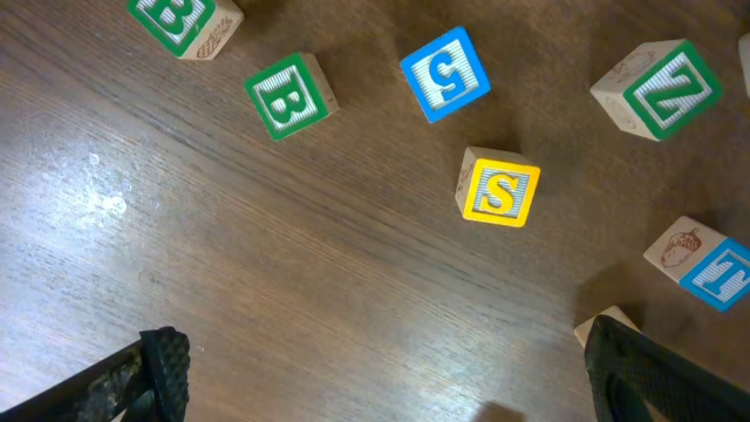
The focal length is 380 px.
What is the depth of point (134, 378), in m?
0.07
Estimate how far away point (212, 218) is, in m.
0.23
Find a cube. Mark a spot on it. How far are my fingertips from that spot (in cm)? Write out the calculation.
Where the fingertips would meet: pixel (371, 346), depth ≈ 9.5 cm
Cube: pixel (660, 88), depth ≈ 15.6 cm
Ahead = object depth − fingertip depth = 15.6 − 9.5 = 6.1 cm
Right of the fingertips ≈ 11.9 cm
Down from the fingertips ≈ -8.5 cm
Distance = √(ahead² + right² + down²) = √(6.1² + 11.9² + (-8.5)²) = 15.8 cm
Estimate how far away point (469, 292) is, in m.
0.23
